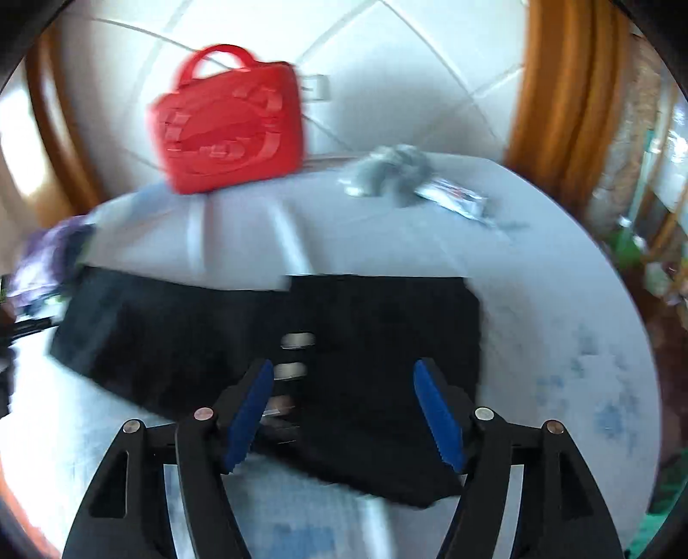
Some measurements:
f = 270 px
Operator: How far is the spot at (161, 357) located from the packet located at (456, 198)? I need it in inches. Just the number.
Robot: 18.8
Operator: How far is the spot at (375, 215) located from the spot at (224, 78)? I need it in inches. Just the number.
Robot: 13.9
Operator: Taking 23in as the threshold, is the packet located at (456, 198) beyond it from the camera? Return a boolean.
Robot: false
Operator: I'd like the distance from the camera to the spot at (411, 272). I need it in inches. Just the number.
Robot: 12.6
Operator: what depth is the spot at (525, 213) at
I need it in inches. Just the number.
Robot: 15.7
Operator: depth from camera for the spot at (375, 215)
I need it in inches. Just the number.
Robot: 15.4
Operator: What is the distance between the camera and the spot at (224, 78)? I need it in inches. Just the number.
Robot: 11.8
